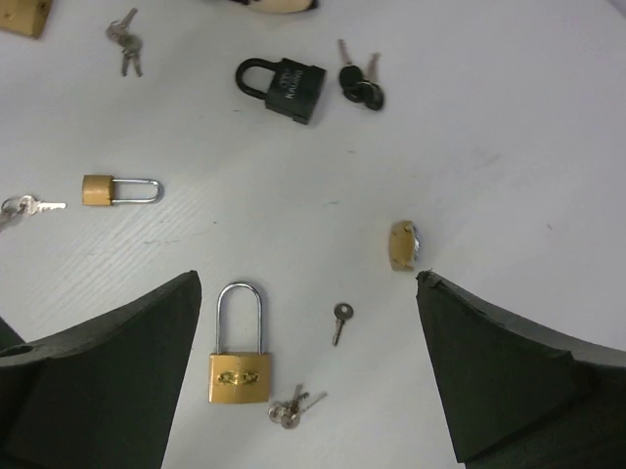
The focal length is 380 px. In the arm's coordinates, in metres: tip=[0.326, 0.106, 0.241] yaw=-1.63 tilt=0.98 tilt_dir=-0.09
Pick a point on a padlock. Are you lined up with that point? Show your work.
Padlock: at (240, 376)
Going straight down, the gripper lands at: (297, 273)
Offset right in the picture ≈ -0.053 m
Offset up in the picture ≈ -0.096 m
Picture right, in the arm's axes = (cos(yaw), sin(yaw)) = (cos(-1.63), sin(-1.63)) = (-0.059, -0.998)
Picture up, in the arm's axes = (-sin(yaw), cos(yaw)) = (0.998, -0.059)
Move = offset right × picture right + offset up × picture up = -0.053 × (-0.059, -0.998) + (-0.096) × (0.998, -0.059) = (-0.093, 0.059) m
New position = tip + move = (0.326, 0.106) + (-0.093, 0.059) = (0.233, 0.165) m
Distance to move = √((-0.093)² + 0.059²) = 0.110 m
Lined up (within 0.02 m)? 0.110 ≥ 0.02, so no
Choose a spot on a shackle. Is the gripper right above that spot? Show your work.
Shackle: at (229, 287)
Going straight down, the gripper lands at: (297, 273)
Offset right in the picture ≈ -0.067 m
Offset up in the picture ≈ -0.014 m
Picture right, in the arm's axes = (cos(yaw), sin(yaw)) = (cos(-1.63), sin(-1.63)) = (-0.059, -0.998)
Picture up, in the arm's axes = (-sin(yaw), cos(yaw)) = (0.998, -0.059)
Move = offset right × picture right + offset up × picture up = -0.067 × (-0.059, -0.998) + (-0.014) × (0.998, -0.059) = (-0.010, 0.068) m
New position = tip + move = (0.326, 0.106) + (-0.010, 0.068) = (0.316, 0.174) m
Distance to move = √((-0.010)² + 0.068²) = 0.069 m
Lined up (within 0.02 m)? 0.069 ≥ 0.02, so no
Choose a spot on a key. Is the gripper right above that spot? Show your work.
Key: at (31, 205)
Going straight down, the gripper lands at: (297, 273)
Offset right in the picture ≈ -0.262 m
Offset up in the picture ≈ 0.066 m
Picture right, in the arm's axes = (cos(yaw), sin(yaw)) = (cos(-1.63), sin(-1.63)) = (-0.059, -0.998)
Picture up, in the arm's axes = (-sin(yaw), cos(yaw)) = (0.998, -0.059)
Move = offset right × picture right + offset up × picture up = -0.262 × (-0.059, -0.998) + 0.066 × (0.998, -0.059) = (0.081, 0.258) m
New position = tip + move = (0.326, 0.106) + (0.081, 0.258) = (0.407, 0.364) m
Distance to move = √(0.081² + 0.258²) = 0.270 m
Lined up (within 0.02 m)? 0.270 ≥ 0.02, so no
